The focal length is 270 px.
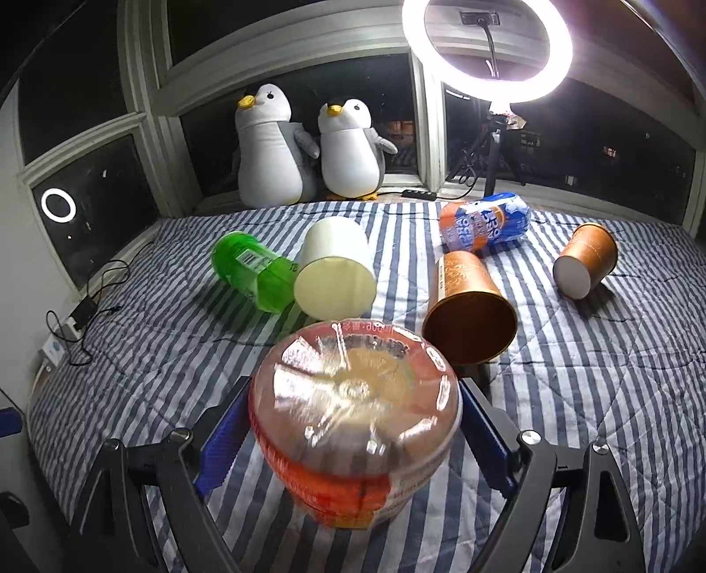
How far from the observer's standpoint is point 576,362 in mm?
183

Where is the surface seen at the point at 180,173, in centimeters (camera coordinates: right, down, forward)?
(-52.9, -40.2, 63.3)

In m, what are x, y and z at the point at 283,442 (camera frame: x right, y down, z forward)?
(-0.022, 0.044, 0.077)

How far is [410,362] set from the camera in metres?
0.10

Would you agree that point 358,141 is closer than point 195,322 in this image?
No

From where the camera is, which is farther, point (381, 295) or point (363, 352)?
point (381, 295)

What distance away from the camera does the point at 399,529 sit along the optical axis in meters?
0.12

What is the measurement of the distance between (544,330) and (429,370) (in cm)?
19.8

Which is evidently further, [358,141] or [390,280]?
[358,141]

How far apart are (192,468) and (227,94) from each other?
2.564 ft

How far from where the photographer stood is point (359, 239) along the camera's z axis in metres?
0.26

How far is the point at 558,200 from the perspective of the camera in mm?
460

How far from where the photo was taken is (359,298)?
0.25 metres

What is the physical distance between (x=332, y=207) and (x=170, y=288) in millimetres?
313

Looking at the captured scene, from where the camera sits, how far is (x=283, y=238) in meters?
0.41

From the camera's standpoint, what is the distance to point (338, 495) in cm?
7.1

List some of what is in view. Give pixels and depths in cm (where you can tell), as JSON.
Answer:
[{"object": "red-orange wrapped cup", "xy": [353, 418], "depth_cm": 8.1}, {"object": "green cup", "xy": [251, 273], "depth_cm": 25.6}, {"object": "striped bed cover", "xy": [595, 396]}, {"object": "ring light", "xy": [490, 39]}, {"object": "cream cup", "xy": [335, 277], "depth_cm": 23.2}, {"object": "blue-orange cup", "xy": [485, 225], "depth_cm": 28.9}]

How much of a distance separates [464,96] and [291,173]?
39.6 cm
